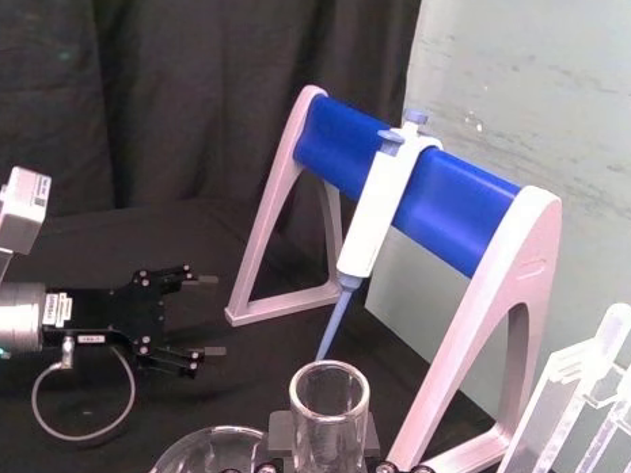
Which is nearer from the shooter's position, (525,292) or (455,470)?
(525,292)

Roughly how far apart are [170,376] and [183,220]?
360mm

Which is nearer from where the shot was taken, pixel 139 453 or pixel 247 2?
pixel 139 453

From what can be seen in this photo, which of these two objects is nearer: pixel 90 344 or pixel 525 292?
pixel 525 292

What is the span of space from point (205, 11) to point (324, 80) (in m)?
0.217

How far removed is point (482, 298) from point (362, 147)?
181mm

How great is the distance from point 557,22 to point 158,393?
67.9 centimetres

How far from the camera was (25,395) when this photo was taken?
48.4 centimetres

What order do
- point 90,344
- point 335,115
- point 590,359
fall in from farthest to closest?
point 335,115 → point 90,344 → point 590,359

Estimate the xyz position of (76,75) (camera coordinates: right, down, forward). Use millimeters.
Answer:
(-328, -222, 721)

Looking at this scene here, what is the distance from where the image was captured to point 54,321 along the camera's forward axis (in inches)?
16.20

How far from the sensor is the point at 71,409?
477mm

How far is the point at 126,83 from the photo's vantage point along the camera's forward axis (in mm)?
778

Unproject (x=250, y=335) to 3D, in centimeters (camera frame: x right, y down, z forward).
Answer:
(-7.6, 11.6, 61.8)

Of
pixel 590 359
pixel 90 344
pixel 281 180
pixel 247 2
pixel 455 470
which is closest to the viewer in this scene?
pixel 590 359

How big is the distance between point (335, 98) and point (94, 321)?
593 mm

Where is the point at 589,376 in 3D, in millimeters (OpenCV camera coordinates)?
(169, 87, 336)

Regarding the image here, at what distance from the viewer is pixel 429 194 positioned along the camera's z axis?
1.359ft

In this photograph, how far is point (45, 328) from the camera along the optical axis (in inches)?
16.01

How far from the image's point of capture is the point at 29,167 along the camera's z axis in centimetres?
74.4

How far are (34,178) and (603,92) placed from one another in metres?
0.664

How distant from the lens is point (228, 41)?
813 mm

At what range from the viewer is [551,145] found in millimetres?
763
